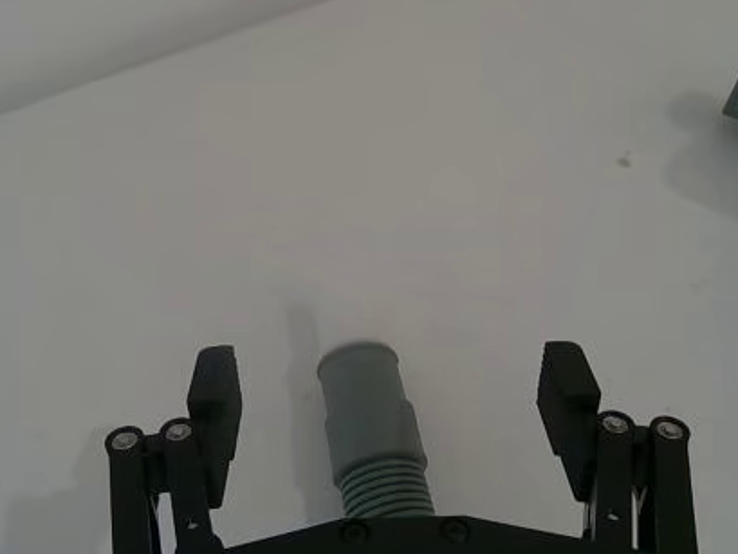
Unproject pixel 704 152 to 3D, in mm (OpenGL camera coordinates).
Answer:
(137, 51, -291)

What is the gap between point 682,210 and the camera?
270mm

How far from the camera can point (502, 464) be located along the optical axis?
0.20 metres

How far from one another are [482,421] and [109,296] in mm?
129

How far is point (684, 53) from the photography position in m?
0.33

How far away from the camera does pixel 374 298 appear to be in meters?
0.24

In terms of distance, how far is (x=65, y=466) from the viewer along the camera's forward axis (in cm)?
20.0

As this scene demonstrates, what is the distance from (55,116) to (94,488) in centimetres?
16.9

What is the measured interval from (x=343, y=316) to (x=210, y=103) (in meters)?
0.13

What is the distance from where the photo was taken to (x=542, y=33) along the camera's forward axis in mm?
339

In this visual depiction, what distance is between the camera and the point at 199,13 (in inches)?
13.15

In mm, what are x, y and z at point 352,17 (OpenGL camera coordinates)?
(-8, 126, -345)

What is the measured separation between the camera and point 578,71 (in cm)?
32.1

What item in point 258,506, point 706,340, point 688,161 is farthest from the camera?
point 688,161

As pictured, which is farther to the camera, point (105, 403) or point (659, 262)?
point (659, 262)

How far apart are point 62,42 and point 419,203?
0.17 metres

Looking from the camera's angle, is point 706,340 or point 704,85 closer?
point 706,340

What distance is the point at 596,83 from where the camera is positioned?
0.32 m

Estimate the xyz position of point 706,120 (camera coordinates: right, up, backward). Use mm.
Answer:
(144, 67, -304)

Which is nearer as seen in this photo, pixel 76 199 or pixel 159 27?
pixel 76 199

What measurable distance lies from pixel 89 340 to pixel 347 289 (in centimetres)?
8.5

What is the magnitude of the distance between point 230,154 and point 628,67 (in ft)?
0.60

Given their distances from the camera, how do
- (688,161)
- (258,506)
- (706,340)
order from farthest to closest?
(688,161) → (706,340) → (258,506)
